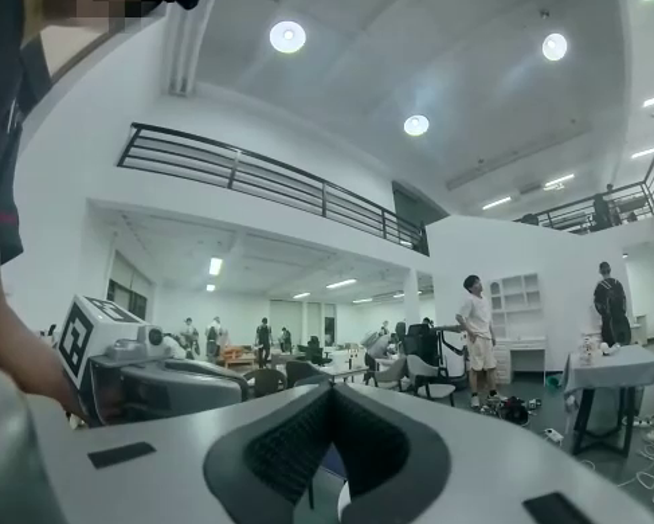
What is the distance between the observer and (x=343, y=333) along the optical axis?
7632 mm

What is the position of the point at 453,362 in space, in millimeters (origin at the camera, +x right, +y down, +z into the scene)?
(2585, 2005, 3439)

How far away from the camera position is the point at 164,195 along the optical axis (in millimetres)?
2566

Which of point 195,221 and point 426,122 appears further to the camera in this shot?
point 426,122

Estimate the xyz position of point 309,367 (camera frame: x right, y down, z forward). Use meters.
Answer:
(-0.201, 1.191, 2.110)

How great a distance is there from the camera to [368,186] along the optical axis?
539.2 centimetres

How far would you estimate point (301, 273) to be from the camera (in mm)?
5752

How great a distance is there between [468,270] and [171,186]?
6.60 meters

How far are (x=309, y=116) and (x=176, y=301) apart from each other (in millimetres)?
6982

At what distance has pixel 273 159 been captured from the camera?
12.359ft

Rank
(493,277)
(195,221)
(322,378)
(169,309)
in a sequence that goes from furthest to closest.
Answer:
1. (169,309)
2. (493,277)
3. (195,221)
4. (322,378)

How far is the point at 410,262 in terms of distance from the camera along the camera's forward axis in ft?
16.42

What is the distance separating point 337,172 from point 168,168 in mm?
3623

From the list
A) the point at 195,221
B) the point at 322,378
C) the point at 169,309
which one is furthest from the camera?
the point at 169,309

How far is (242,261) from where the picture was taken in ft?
16.05

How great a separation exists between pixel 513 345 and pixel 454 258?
8.882 ft

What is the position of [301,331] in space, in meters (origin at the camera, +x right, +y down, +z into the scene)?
(-1.006, 2.698, 7.601)

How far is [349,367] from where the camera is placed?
3.51 meters

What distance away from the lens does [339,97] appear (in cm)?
428.4

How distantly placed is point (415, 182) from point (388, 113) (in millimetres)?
2711

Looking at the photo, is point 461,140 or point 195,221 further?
point 461,140

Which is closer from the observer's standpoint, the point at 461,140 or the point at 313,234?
the point at 313,234

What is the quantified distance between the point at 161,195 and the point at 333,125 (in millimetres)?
4408
